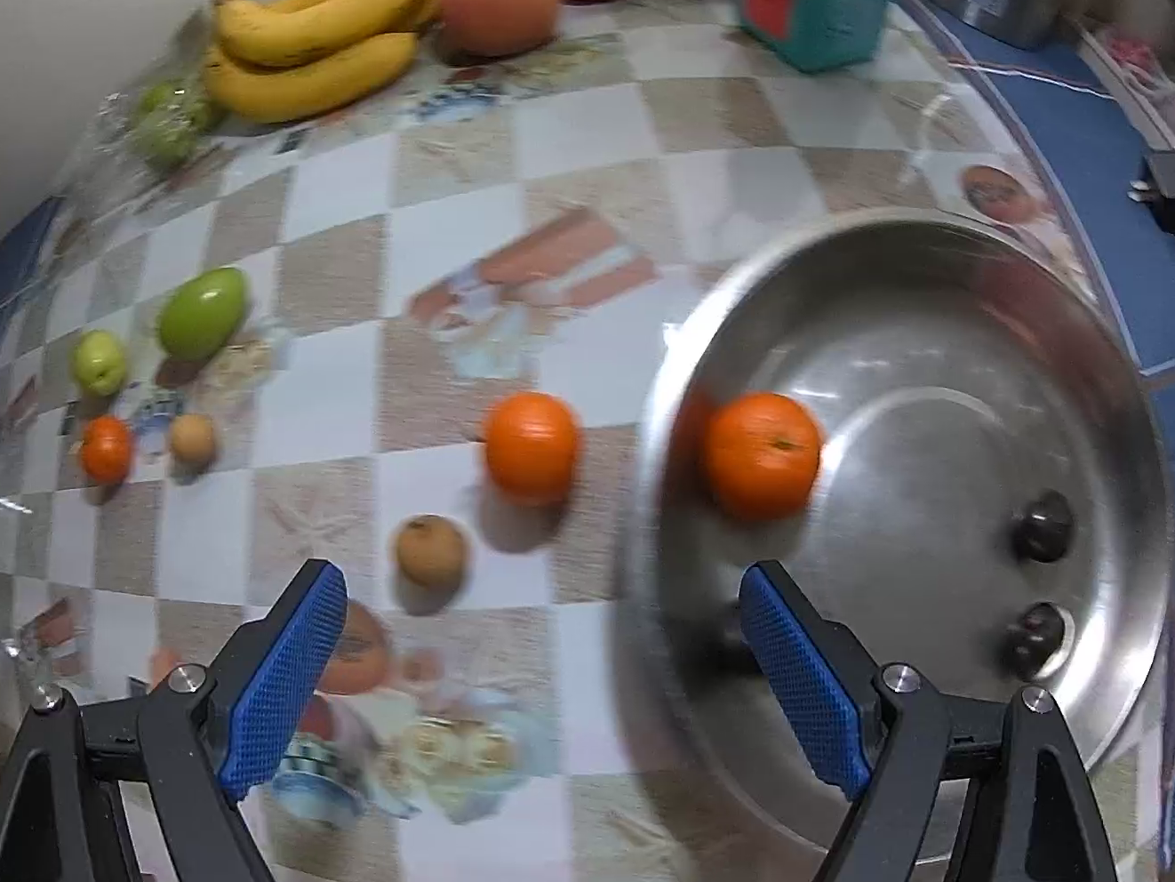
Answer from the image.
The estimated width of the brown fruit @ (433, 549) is 0.026 metres.
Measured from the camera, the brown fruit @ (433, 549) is 0.170 metres away.
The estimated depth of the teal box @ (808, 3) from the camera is 0.187 metres.
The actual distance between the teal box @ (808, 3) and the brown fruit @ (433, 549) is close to 0.301 metres.
